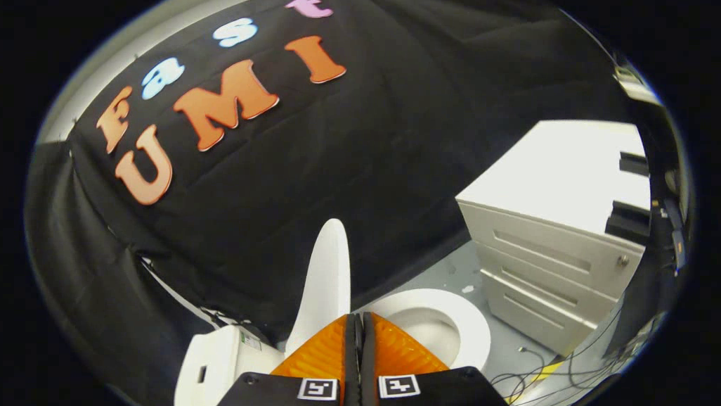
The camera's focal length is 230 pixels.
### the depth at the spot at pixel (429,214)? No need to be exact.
112 centimetres

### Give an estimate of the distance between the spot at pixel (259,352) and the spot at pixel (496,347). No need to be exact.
80 centimetres

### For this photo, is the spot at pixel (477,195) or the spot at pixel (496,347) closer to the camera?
the spot at pixel (477,195)

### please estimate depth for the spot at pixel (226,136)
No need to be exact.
75 centimetres

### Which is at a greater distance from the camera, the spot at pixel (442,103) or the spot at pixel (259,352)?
the spot at pixel (442,103)

